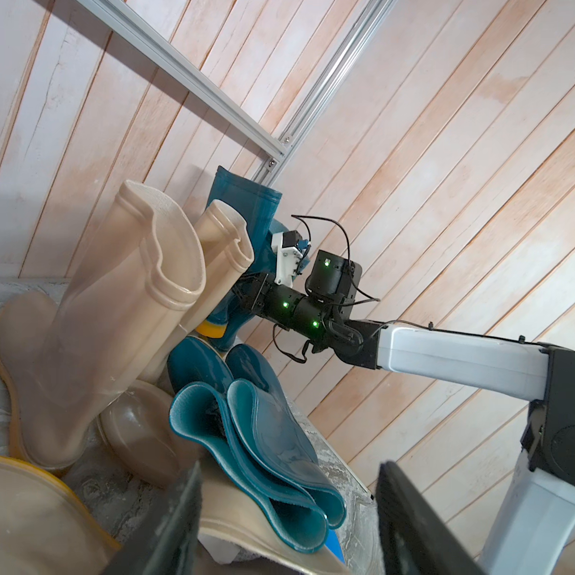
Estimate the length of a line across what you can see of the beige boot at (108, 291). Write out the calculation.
Actual size ≈ 26.9 cm
Opposite edges: (10, 423), (175, 203)
Size in the image = √((175 - 10)² + (423 - 203)²) = 275 px
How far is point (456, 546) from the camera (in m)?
0.062
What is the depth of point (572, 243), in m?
0.589
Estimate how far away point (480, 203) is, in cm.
63.9
